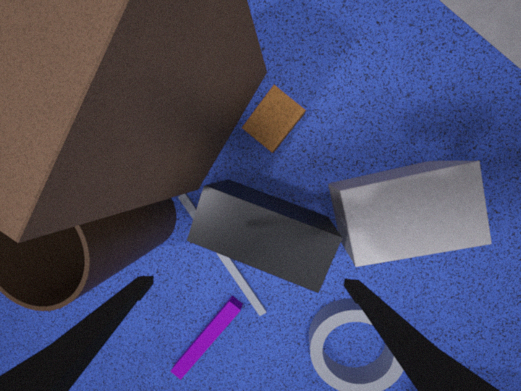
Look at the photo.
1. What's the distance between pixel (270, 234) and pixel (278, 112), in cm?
around 12.7 cm
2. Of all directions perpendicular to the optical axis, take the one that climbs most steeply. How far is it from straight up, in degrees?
around 80°
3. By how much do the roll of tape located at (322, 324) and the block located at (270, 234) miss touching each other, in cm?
around 6.0 cm
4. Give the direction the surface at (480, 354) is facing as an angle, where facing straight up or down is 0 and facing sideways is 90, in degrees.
around 0°
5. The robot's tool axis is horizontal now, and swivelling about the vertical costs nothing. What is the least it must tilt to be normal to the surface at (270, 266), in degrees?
around 90°
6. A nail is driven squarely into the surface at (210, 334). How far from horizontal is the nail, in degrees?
around 90°
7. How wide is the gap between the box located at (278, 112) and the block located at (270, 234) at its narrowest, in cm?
around 4.6 cm
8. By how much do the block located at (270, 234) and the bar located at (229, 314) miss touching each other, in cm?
around 8.2 cm
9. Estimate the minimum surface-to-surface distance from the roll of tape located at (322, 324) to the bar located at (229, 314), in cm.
around 8.6 cm
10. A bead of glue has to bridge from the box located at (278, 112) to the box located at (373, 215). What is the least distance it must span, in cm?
around 6.9 cm
